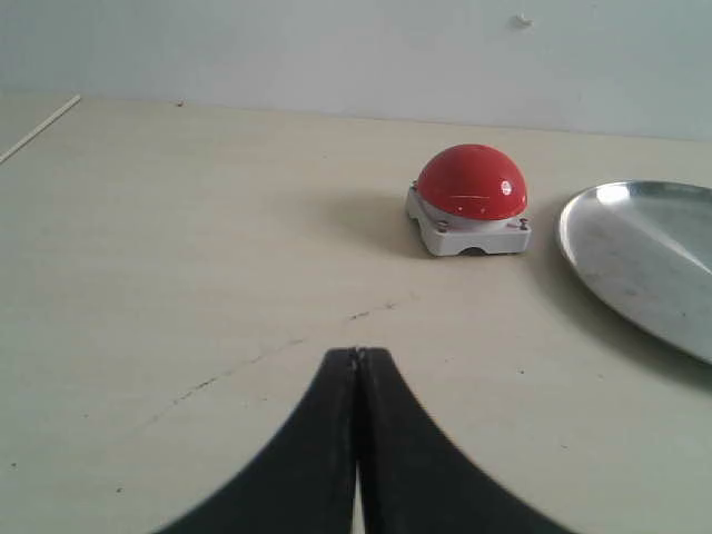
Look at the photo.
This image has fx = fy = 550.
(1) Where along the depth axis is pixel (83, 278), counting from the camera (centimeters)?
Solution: 41.9 centimeters or so.
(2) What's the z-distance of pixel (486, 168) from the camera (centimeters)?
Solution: It's about 45.1 centimeters away.
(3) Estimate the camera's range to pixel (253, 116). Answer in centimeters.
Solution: Roughly 69.4 centimeters.
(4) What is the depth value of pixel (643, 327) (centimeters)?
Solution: 38.4 centimeters from the camera.
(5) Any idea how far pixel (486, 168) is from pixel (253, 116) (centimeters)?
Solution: 35.3 centimeters or so.
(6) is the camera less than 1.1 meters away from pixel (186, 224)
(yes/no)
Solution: yes
